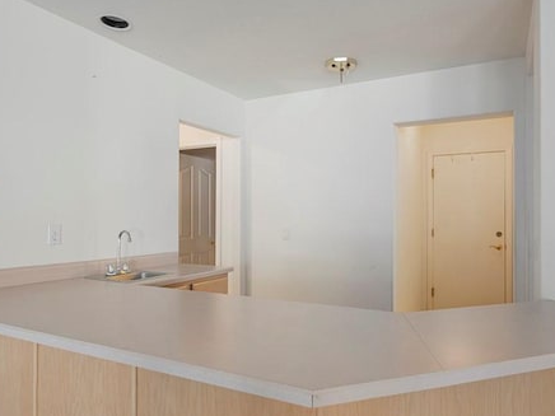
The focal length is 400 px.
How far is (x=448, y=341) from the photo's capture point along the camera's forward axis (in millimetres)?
1032

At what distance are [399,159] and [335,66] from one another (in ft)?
3.18

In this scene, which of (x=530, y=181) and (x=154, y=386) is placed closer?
(x=154, y=386)

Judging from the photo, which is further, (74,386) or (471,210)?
(471,210)

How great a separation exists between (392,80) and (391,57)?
475 millimetres

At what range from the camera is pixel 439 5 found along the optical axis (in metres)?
2.12

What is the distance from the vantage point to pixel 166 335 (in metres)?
1.18

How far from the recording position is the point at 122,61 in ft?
9.17

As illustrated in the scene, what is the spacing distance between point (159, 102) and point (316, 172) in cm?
145

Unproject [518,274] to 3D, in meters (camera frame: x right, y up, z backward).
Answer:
(1.75, -0.48, -2.76)

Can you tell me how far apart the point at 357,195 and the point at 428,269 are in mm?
1878

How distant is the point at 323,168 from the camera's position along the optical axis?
3.66m

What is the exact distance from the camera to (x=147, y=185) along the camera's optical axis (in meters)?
2.98

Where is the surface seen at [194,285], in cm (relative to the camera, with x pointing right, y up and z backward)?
(-54, -51, -265)

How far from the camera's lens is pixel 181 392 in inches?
43.2

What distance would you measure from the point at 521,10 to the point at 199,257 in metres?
3.76

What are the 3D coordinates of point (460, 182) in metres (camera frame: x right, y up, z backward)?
(2.13, 0.30, -4.52)

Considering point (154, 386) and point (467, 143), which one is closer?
point (154, 386)

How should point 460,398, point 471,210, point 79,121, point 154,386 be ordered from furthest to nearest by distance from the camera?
point 471,210 → point 79,121 → point 154,386 → point 460,398

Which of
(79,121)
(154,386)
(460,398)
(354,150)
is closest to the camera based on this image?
(460,398)

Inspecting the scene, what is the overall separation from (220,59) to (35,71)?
1.19 m

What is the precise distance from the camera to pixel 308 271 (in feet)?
12.1

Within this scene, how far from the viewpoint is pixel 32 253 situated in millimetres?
2240
